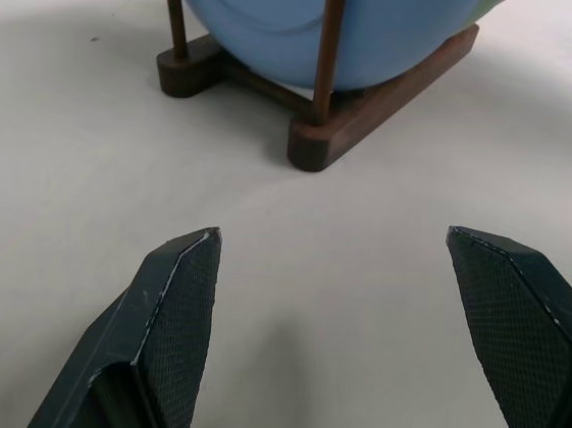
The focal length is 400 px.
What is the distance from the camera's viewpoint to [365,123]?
0.675ft

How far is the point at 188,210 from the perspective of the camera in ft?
0.559

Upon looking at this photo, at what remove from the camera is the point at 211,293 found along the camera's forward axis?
9.6 cm

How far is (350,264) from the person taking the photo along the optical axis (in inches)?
6.11

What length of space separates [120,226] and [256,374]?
8.1cm

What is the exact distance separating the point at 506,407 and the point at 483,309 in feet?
0.062

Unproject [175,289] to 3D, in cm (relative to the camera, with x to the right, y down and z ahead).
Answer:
(-2.0, 1.4, 7.3)

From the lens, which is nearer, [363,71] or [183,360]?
[183,360]

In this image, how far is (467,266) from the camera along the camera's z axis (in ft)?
0.305

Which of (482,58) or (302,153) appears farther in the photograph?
(482,58)

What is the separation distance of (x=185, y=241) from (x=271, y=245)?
0.243 feet

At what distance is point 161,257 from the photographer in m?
0.078

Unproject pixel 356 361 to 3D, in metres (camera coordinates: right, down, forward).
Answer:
(0.022, 0.047, 0.128)

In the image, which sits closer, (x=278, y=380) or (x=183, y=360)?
(x=183, y=360)

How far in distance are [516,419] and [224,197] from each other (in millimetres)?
134

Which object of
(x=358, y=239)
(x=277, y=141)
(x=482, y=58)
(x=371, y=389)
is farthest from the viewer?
(x=482, y=58)

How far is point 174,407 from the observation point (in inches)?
2.69

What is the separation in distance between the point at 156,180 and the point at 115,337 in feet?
0.420

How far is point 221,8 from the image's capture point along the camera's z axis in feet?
0.627

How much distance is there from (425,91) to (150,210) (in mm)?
190

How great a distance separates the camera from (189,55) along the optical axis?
0.752 feet

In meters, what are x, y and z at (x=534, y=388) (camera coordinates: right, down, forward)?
(0.042, 0.030, 0.066)

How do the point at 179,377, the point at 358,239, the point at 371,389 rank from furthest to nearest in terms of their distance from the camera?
the point at 358,239, the point at 371,389, the point at 179,377
